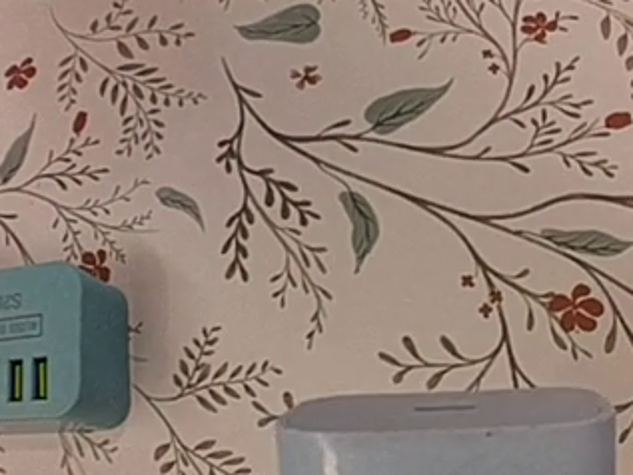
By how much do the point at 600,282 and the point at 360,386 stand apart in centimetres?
8.0

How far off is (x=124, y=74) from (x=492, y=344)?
0.574 ft

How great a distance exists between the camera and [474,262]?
20.7cm

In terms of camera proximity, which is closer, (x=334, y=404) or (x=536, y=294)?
(x=334, y=404)

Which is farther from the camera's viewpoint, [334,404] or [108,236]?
[108,236]

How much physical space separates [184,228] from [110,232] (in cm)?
2.9

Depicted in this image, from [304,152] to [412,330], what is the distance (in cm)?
7.2

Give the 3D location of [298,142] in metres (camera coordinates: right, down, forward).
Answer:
(-0.006, -0.033, 0.235)

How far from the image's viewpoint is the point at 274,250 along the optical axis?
223 millimetres

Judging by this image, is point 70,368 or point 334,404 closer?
point 334,404

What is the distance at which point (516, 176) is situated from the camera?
0.21 m

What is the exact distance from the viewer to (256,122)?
0.791 ft

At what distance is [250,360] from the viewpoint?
0.696ft

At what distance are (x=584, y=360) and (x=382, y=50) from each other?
12.9 centimetres

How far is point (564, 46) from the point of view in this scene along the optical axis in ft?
0.74

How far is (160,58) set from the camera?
0.859 ft

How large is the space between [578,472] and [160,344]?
17.2 centimetres

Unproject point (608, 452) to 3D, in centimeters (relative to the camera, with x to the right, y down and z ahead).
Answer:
(3.3, 2.5, 7.1)

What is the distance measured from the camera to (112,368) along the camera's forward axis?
0.21 metres

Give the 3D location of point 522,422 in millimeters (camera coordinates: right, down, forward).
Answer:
(23, 21, 73)

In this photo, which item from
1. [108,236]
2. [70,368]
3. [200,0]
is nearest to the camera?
[70,368]

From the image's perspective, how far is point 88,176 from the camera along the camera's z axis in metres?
0.25

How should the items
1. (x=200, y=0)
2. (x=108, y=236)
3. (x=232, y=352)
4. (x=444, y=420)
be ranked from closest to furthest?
1. (x=444, y=420)
2. (x=232, y=352)
3. (x=108, y=236)
4. (x=200, y=0)
